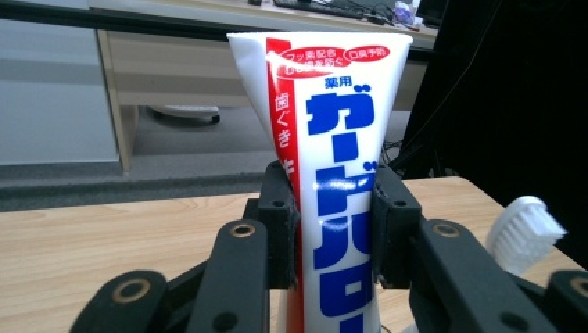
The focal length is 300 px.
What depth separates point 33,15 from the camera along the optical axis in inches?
27.65

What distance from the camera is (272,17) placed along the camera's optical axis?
1078mm

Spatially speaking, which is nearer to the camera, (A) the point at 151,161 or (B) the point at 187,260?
(B) the point at 187,260

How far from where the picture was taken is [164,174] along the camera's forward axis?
131.3 centimetres

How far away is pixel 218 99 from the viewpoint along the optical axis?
1.279 meters

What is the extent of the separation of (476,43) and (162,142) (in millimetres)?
1447

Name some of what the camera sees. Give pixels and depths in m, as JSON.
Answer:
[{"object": "tube", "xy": [333, 181], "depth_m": 0.085}]

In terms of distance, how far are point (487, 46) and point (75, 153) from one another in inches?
64.50

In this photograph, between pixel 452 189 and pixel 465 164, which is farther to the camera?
pixel 465 164

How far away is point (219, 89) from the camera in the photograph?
1256mm

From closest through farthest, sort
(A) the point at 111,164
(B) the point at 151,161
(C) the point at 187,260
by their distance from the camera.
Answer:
(C) the point at 187,260 < (A) the point at 111,164 < (B) the point at 151,161

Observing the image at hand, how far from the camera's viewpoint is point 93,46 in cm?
101.1

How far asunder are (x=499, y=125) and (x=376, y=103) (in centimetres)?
132.9

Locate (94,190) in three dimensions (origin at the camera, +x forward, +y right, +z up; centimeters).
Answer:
(116.1, -77.4, -9.3)

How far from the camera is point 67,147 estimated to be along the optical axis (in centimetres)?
115.8

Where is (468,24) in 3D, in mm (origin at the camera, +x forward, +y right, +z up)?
(1149, 668, 548)

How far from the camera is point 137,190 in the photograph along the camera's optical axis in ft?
3.947

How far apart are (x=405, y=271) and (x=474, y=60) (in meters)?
1.327
